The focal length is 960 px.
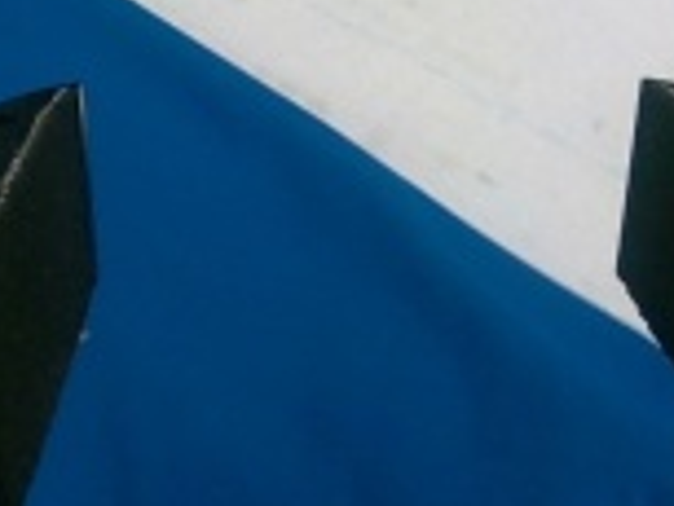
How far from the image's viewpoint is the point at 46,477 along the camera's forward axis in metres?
0.208

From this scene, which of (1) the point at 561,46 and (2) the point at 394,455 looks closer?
(2) the point at 394,455

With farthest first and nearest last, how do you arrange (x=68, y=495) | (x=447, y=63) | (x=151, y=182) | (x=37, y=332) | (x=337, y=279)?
(x=447, y=63) > (x=151, y=182) > (x=337, y=279) > (x=68, y=495) > (x=37, y=332)

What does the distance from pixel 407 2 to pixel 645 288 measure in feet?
0.728

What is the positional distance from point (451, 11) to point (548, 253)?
0.101m

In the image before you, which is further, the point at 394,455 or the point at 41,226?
the point at 394,455

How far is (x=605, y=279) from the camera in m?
0.244

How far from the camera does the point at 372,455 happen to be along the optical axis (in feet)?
0.690

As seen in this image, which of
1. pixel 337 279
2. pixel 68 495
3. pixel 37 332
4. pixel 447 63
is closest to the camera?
pixel 37 332

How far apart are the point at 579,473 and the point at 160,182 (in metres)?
0.130

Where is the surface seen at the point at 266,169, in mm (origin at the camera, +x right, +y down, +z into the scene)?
(-20, -23, 263)

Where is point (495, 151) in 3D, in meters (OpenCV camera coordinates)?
(0.044, -0.029, 0.271)

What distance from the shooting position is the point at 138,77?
0.940 ft

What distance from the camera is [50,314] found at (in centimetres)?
9.1

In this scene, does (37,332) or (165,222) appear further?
(165,222)

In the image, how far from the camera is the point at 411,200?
25.4 centimetres

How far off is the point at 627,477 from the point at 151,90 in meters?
0.167

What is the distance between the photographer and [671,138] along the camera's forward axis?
3.91 inches

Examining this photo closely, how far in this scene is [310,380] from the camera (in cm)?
22.3

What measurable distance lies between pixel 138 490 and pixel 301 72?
0.140 meters

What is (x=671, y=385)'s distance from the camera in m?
0.217

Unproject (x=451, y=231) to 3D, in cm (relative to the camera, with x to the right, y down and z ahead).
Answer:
(2.8, -0.6, 24.7)

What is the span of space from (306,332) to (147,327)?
0.038 m
